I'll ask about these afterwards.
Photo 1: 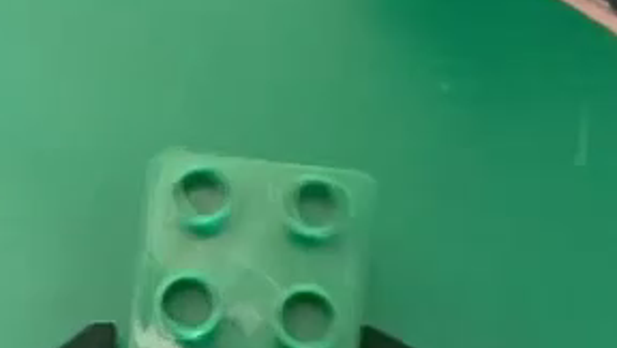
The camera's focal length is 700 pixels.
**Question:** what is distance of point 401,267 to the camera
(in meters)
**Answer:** ~0.118 m

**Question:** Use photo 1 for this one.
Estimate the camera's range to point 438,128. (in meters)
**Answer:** ~0.130 m

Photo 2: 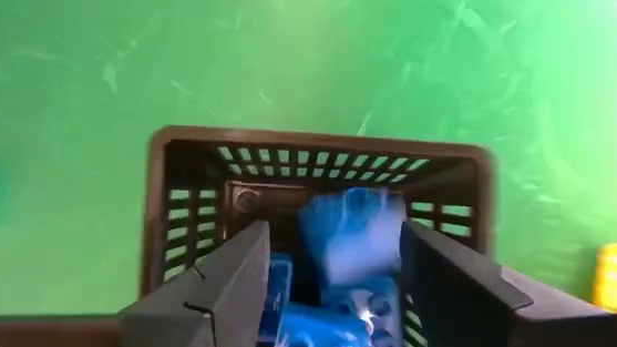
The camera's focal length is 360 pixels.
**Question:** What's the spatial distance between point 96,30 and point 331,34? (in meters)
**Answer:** ~0.106 m

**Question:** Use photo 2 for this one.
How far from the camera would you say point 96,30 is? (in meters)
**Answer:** ~0.165 m

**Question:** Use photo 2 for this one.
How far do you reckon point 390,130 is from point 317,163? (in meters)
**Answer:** ~0.049 m

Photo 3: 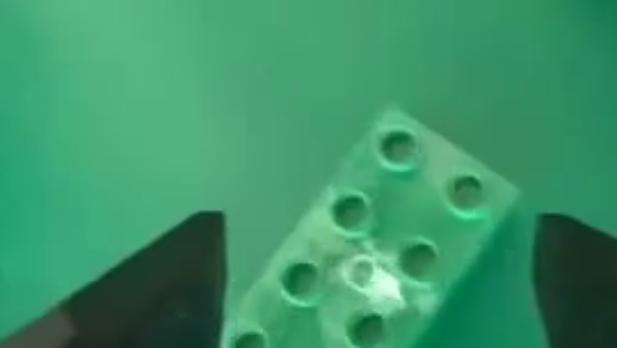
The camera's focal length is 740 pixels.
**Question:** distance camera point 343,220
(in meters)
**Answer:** ~0.145 m

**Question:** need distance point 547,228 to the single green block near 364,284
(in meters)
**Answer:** ~0.045 m

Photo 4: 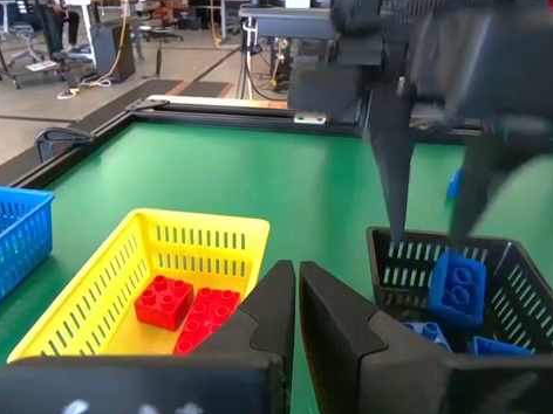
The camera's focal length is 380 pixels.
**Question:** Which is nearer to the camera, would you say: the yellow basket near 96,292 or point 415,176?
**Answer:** the yellow basket near 96,292

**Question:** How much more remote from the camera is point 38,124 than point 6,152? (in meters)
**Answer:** ~0.431 m

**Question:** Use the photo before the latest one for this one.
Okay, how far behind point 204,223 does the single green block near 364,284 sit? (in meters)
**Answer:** ~0.038 m

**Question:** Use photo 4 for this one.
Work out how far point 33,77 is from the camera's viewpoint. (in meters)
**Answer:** ~3.960 m

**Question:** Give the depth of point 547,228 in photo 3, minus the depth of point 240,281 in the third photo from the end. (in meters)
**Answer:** 0.029 m

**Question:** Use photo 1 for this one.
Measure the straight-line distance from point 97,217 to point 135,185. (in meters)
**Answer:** ~0.009 m

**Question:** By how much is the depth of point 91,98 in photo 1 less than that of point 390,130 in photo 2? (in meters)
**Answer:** 0.045 m

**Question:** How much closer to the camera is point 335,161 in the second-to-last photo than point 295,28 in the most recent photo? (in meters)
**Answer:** 0.812 m

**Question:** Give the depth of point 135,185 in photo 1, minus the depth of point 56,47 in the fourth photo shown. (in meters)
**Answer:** -3.635 m

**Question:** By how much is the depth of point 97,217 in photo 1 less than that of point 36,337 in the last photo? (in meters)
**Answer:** 0.089 m

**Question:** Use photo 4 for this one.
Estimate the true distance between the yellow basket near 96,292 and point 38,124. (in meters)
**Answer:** ~3.222 m

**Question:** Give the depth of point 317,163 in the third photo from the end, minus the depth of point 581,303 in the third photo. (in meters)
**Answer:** 0.044 m

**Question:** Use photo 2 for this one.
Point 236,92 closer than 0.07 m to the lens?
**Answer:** nope

